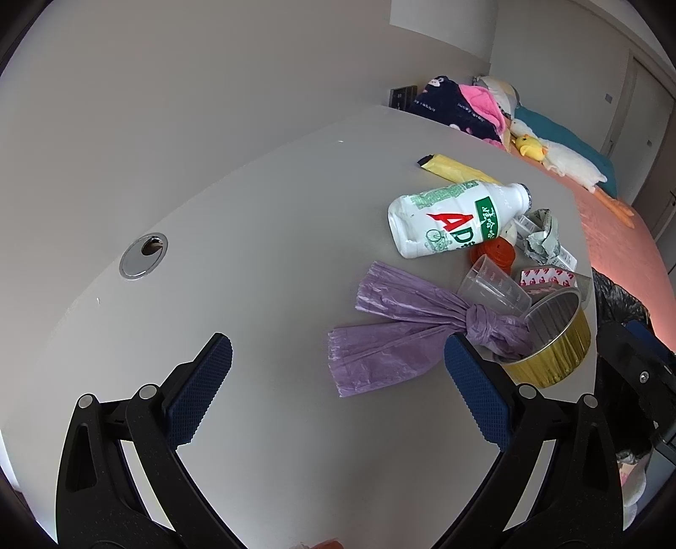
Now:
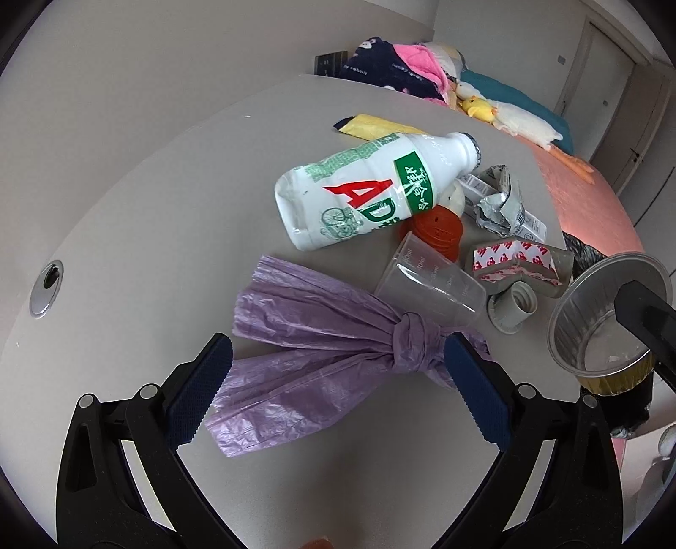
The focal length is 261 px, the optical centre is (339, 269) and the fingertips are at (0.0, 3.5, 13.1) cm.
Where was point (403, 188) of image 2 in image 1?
[480, 221]
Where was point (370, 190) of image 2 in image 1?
[458, 220]
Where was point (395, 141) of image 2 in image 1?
[475, 187]
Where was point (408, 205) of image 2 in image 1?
[482, 234]
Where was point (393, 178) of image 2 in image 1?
[474, 214]
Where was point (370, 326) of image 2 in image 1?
[452, 310]
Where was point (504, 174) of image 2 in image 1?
[547, 216]
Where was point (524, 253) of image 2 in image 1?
[557, 278]
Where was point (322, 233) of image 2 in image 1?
[425, 246]
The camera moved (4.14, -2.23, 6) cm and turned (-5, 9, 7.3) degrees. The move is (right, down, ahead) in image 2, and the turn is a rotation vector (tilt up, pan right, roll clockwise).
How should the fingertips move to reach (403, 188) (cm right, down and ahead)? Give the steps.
In image 1: (480, 221)
Lens distortion: too large to triangulate
Estimated depth: about 14.1 cm
Right of the camera: about 3.7 cm
Down from the camera: about -4.6 cm
From the fingertips = (right, down, depth) - fingertips = (3.7, -4.6, 14.1) - (0.0, 3.5, 13.1) = (3.7, -8.1, 1.0) cm
If I closed now, would that point be between the fingertips? no
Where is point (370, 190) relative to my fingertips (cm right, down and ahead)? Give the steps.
In image 1: (458, 220)
Lens distortion: too large to triangulate
Estimated depth: about 14.1 cm
Right of the camera: about 1.8 cm
Down from the camera: about -4.4 cm
From the fingertips = (right, down, depth) - fingertips = (1.8, -4.4, 14.1) - (0.0, 3.5, 13.1) = (1.8, -7.9, 1.0) cm
If I closed now, would that point be between the fingertips? no
